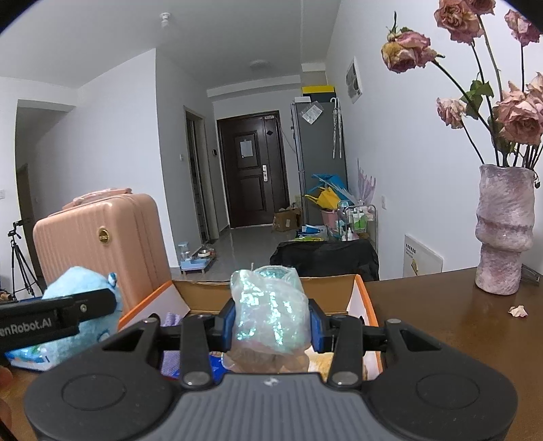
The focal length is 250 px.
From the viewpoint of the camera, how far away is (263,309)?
11.7 cm

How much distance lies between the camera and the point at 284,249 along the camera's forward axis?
3.872 feet

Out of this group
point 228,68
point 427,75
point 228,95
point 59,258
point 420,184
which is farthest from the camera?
point 228,95

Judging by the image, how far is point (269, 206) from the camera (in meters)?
4.698

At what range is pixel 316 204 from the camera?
2.817 metres

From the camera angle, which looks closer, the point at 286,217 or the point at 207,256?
the point at 207,256

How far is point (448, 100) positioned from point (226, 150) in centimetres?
453.5

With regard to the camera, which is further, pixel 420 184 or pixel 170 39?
pixel 170 39

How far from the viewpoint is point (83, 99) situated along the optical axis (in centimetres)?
217.5

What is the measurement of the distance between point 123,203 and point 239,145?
4420 mm

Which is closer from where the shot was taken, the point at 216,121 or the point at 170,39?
the point at 170,39

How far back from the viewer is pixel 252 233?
427.5 centimetres

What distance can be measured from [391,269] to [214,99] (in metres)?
4.202

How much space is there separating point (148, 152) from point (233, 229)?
2498mm

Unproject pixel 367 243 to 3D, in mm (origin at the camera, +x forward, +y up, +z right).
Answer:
(1054, 5, 417)

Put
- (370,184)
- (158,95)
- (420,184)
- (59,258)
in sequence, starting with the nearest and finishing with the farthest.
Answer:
(59,258) → (420,184) → (370,184) → (158,95)

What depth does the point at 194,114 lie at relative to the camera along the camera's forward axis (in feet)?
10.743

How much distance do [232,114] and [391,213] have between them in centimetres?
375.1

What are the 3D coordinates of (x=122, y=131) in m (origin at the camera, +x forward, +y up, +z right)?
(2.299, 1.298, -1.708)

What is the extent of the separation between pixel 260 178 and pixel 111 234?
172.18 inches

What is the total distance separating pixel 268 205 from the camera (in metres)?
4.699

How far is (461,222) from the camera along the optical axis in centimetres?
74.1

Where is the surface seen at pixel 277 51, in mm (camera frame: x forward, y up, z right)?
(2690, 2619, 72)
